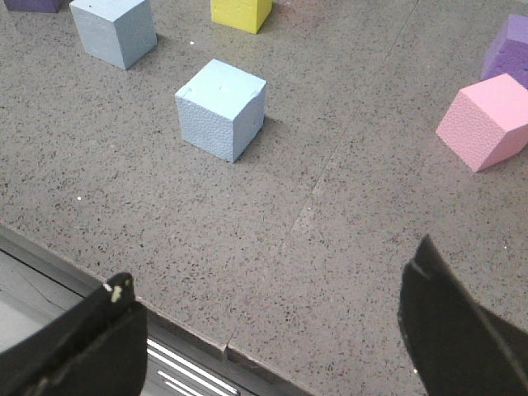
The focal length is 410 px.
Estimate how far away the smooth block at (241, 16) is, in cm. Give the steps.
Actual size ≈ 6.9 cm
Edges: (212, 16), (266, 16)
Size in the image = 266 - 212 = 54 px
Distance from the camera = focal length × actual size / size in the image = 410 × 6.9 / 54 = 52.4 cm
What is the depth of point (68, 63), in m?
0.46
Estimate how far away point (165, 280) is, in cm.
32.1
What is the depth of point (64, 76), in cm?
44.9
